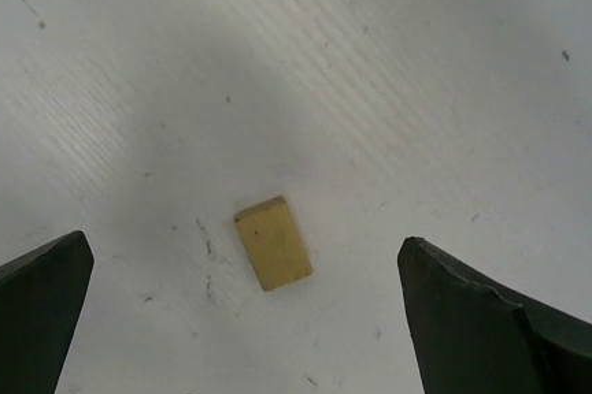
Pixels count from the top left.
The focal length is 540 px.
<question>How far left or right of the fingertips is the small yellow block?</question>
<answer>0.9 cm right.</answer>
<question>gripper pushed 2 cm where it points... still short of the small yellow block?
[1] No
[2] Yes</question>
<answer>2</answer>
